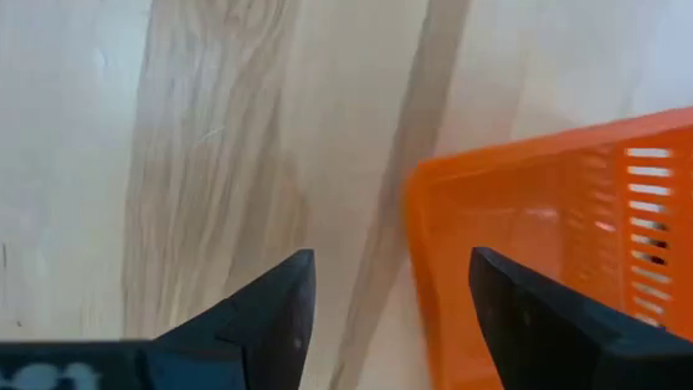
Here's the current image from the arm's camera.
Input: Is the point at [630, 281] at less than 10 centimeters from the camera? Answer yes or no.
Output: No
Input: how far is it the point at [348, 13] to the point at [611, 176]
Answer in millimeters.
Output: Approx. 125 millimeters
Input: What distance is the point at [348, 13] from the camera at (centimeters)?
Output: Approx. 14.0 centimeters
